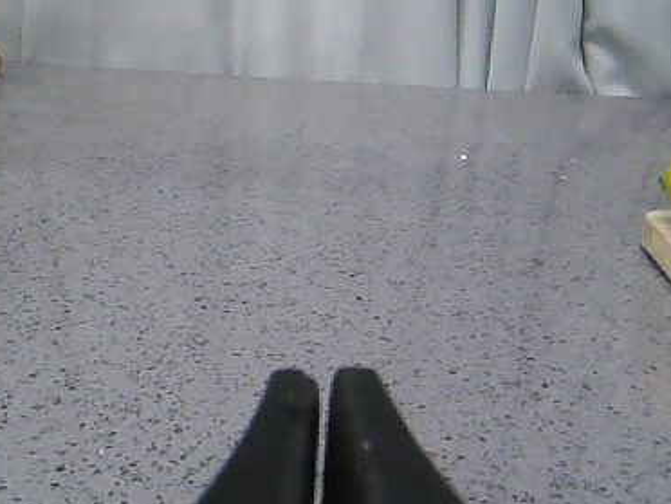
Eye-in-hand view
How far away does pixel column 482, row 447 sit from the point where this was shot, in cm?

approx. 29.3 cm

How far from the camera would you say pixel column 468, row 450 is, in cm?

approx. 29.1 cm

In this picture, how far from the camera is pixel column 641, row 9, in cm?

approx. 73.1 cm

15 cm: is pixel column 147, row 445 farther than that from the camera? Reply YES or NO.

YES

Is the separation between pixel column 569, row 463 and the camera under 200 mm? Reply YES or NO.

NO

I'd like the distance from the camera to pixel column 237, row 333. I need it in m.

approx. 0.352 m

